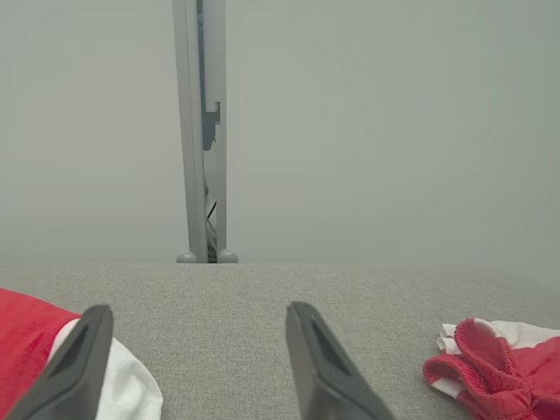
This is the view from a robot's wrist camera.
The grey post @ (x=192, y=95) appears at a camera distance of 28 in.
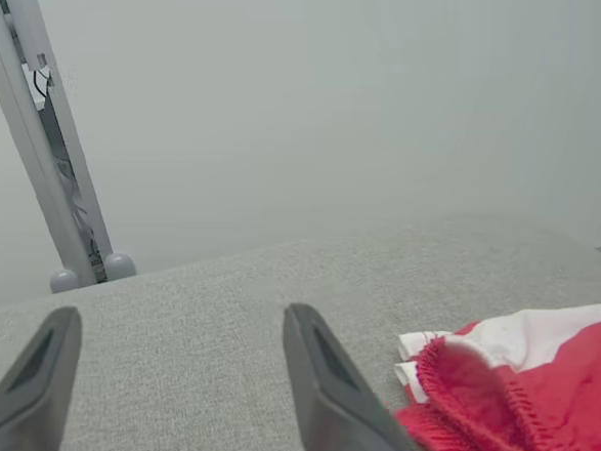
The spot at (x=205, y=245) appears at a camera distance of 27 in.
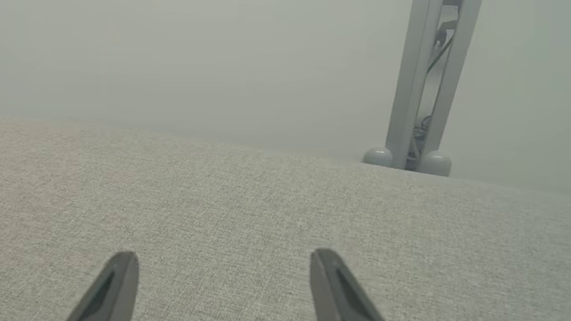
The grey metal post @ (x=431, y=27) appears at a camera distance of 22 in.
